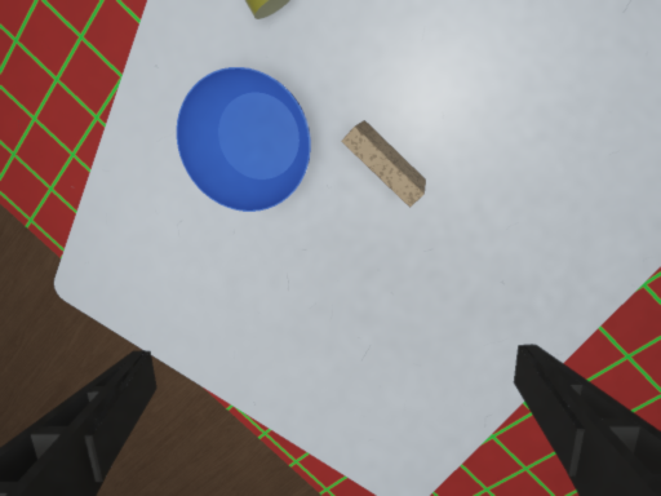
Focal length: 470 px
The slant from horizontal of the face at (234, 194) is 64 degrees.
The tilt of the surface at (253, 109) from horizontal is 0 degrees.
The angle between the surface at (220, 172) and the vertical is 33 degrees.
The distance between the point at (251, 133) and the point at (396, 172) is 0.121 meters.
